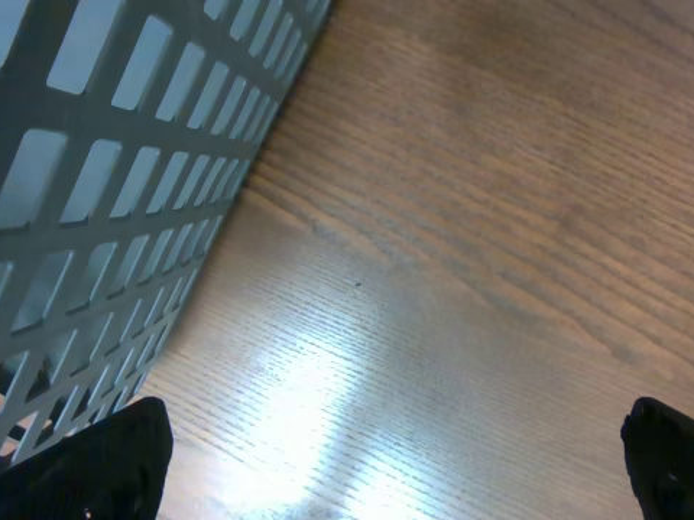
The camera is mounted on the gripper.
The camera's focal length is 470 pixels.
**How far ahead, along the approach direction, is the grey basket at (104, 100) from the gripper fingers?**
6.0 cm

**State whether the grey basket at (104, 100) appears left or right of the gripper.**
left

